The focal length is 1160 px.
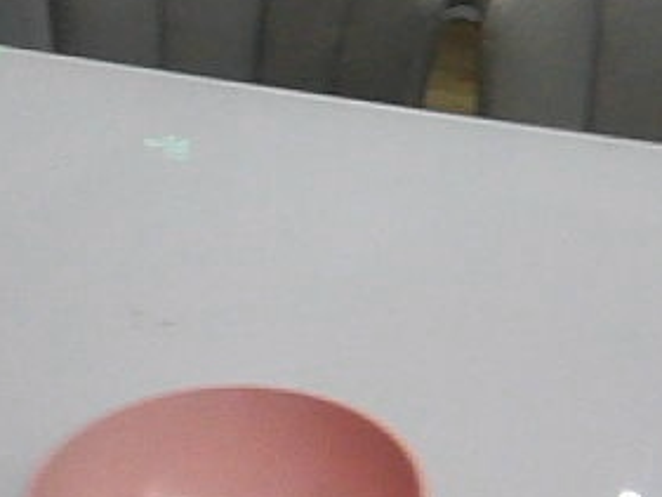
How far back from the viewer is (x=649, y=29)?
129.7 centimetres

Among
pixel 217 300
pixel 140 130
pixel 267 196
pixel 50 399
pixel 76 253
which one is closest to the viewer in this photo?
pixel 50 399

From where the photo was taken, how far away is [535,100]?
1.28 metres

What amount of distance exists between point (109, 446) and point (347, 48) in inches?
40.35

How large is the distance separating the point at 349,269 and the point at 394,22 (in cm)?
70.3

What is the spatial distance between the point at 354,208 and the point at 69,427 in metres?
0.29

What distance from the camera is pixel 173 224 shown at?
2.375ft

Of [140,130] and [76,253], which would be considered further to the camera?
[140,130]

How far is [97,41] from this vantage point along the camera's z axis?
4.712 ft

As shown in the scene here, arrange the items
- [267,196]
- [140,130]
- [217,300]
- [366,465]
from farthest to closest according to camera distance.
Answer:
1. [140,130]
2. [267,196]
3. [217,300]
4. [366,465]

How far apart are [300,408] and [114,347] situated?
0.557 feet

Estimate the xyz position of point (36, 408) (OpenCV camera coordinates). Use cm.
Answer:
(-13.3, 7.3, 53.6)

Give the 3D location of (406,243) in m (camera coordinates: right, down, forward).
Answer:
(0.046, -0.003, 0.714)

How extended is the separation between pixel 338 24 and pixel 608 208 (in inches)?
27.58

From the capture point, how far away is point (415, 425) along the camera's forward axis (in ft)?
1.75

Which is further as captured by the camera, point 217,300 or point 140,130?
point 140,130

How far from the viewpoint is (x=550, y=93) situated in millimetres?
1286

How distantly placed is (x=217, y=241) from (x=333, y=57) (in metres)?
0.75

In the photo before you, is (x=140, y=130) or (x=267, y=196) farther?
(x=140, y=130)

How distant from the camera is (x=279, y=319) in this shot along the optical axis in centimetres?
62.2

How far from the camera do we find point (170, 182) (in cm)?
78.5

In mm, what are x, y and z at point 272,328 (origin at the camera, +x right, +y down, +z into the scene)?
(-31, 42, 612)

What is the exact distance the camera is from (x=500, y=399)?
55.8cm
